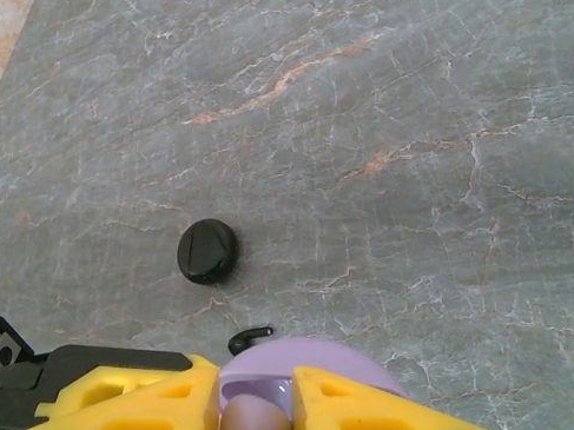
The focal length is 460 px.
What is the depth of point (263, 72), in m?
0.388
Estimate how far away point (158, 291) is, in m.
0.370
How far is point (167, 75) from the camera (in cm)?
44.9
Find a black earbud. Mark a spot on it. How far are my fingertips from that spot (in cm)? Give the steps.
Where the fingertips would meet: at (256, 387), depth ≈ 9.3 cm
Black earbud: at (235, 342), depth ≈ 31.0 cm
Ahead = object depth - fingertip depth = 31.0 - 9.3 = 21.7 cm
Right of the fingertips ≈ -1.3 cm
Down from the fingertips ≈ 5.1 cm
Distance = √(ahead² + right² + down²) = √(21.7² + (-1.3)² + 5.1²) = 22.3 cm
